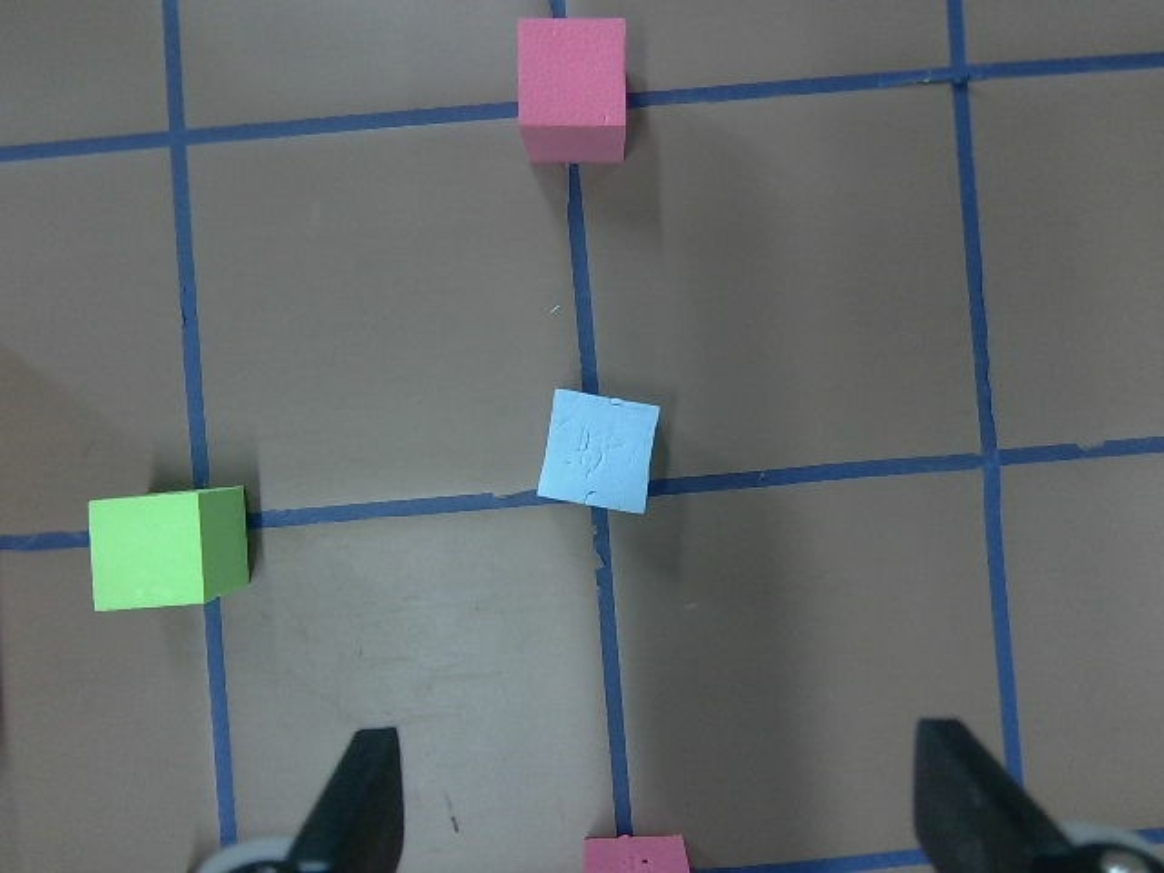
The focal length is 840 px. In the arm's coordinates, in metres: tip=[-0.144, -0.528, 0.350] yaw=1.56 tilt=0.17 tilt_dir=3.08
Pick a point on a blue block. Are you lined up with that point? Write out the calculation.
Blue block: at (601, 441)
Going straight down, the gripper lands at: (609, 566)
Gap right in the image ≈ -0.005 m
Gap up in the image ≈ 0.073 m
Image right, in the arm's axes = (cos(yaw), sin(yaw)) = (cos(1.56), sin(1.56)) = (0.011, 1.000)
Image up, in the arm's axes = (-sin(yaw), cos(yaw)) = (-1.000, 0.011)
Move = gap right · image right + gap up · image up = -0.005 · (0.011, 1.000) + 0.073 · (-1.000, 0.011) = (-0.073, -0.004) m
New position = tip + move = (-0.144, -0.528) + (-0.073, -0.004) = (-0.217, -0.532) m
Distance to move = √((-0.073)² + (-0.004)²) = 0.073 m
Lined up (within 0.02 m)? 0.073 ≥ 0.02, so no
